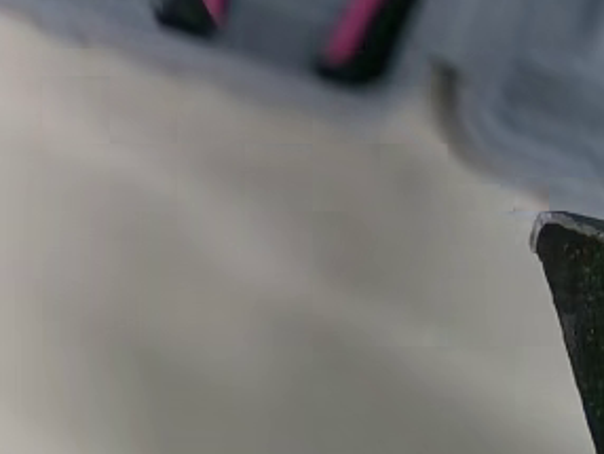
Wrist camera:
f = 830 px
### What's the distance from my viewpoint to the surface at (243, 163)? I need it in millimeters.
It's roughly 190 millimeters from the lens.

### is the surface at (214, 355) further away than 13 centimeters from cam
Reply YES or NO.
YES

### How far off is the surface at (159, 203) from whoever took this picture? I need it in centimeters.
Estimated at 18.5 centimeters.

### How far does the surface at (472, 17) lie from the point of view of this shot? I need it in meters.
It's roughly 0.186 meters from the lens.

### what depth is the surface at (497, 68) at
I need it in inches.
Depth: 7.3 inches.

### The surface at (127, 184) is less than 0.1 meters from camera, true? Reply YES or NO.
NO

